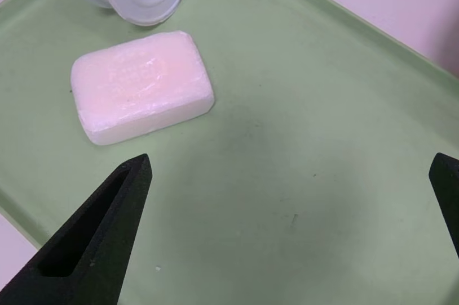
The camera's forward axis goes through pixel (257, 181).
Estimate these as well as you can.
How is the soap bar positioned relative to the camera? Give its x, y, z in millimeters, where the axes are x right, y up, z backward. (-75, 64, -234)
